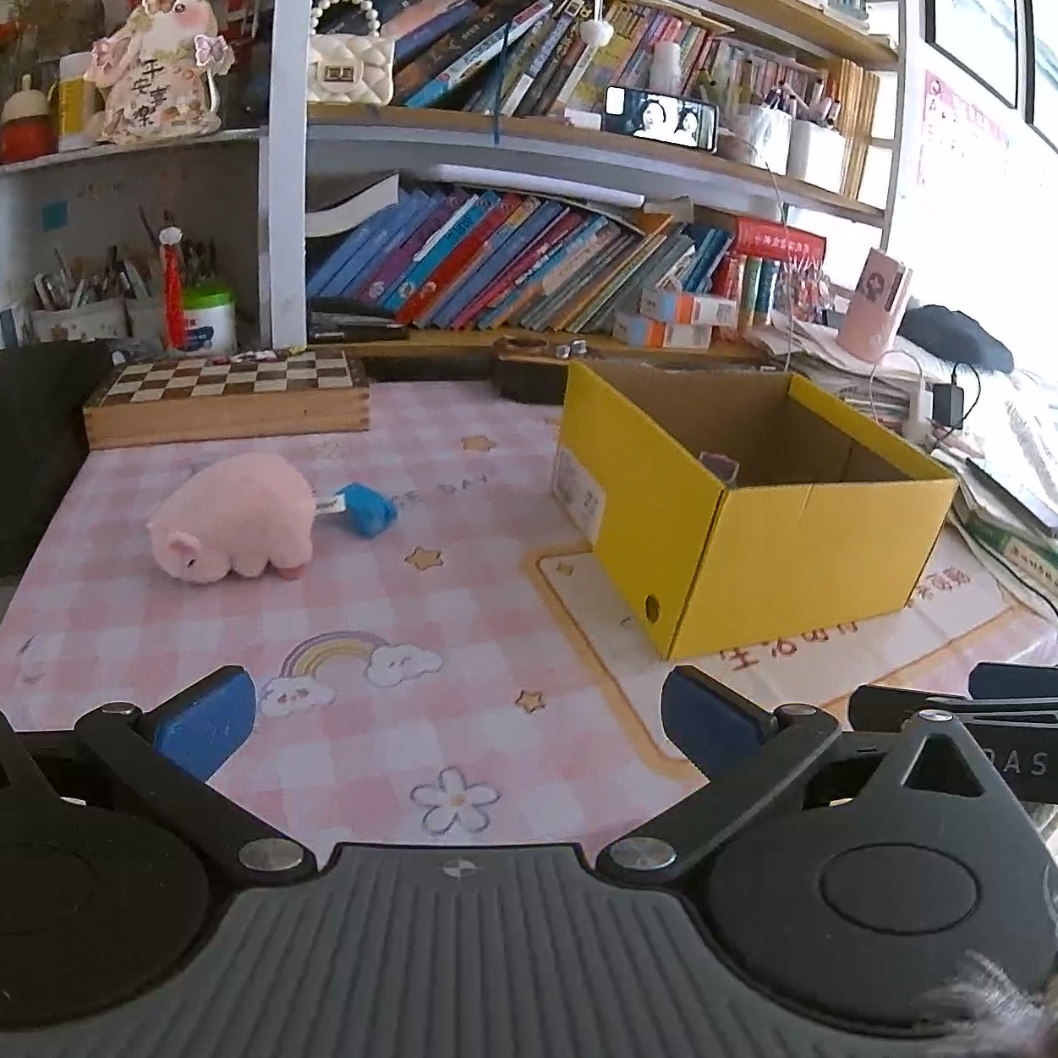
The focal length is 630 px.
Question: To centre the pink plush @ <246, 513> in the shot, which way should the camera pan, left or right?
(A) right
(B) left
Answer: (B)

Question: With sorted(objs, key=lambda o: o.x), would the pink plush appear after or before a detection at the image's centre column?
(A) before
(B) after
Answer: (A)

Question: Suppose the yellow box @ <828, 525> and the pink plush traded containers that were each made to measure. Which would end up with spare room, the yellow box @ <828, 525> or the pink plush?
(A) the pink plush
(B) the yellow box
Answer: (A)

Question: Shooting from very close at one fixed distance, which of the yellow box @ <828, 525> or the pink plush would need more photos stitched together to cover all of it?
(A) the yellow box
(B) the pink plush
Answer: (A)

